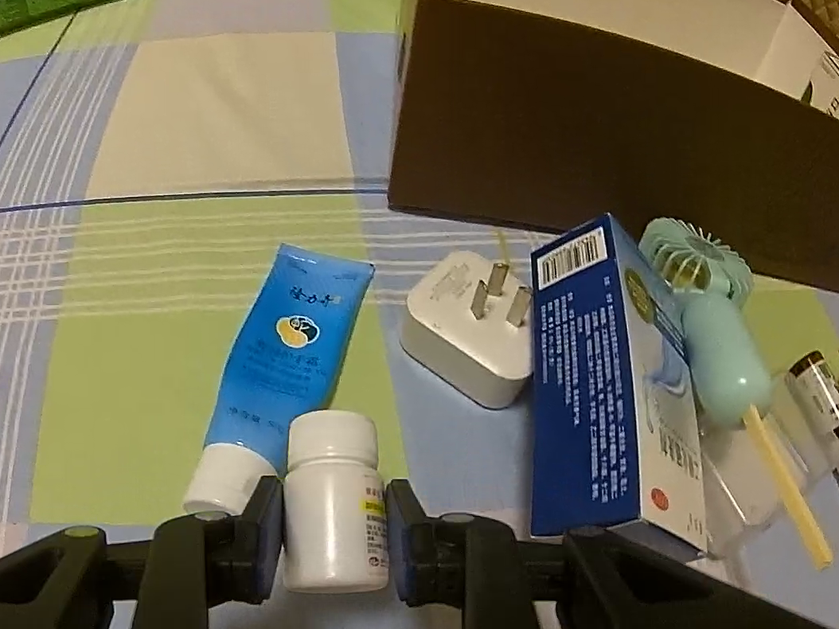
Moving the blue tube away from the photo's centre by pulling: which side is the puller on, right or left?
Left
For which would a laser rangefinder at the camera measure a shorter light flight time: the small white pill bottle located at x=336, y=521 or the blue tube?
The small white pill bottle
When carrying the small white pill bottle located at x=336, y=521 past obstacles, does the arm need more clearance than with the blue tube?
No
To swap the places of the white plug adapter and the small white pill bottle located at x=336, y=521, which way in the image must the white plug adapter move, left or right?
Left
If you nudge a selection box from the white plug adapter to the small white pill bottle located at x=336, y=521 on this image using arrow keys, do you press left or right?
Left
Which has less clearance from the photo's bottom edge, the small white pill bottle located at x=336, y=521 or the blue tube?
The small white pill bottle
